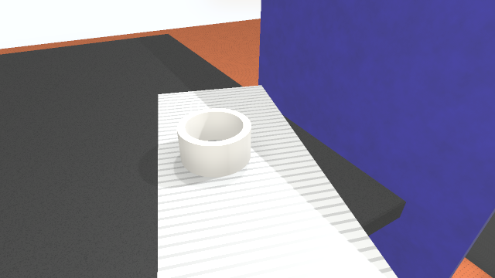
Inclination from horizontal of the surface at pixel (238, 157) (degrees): 90°
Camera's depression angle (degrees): 33°
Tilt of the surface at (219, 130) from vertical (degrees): 0°
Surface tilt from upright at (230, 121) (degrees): 0°
